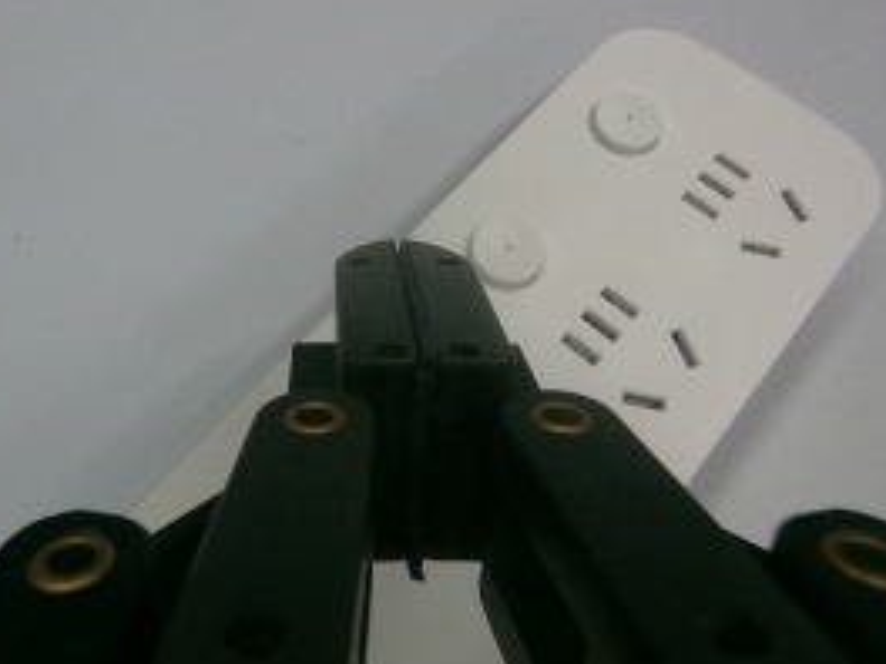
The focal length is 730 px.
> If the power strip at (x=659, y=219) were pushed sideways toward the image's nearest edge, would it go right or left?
right
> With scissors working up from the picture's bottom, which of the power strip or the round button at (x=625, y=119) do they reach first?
the power strip
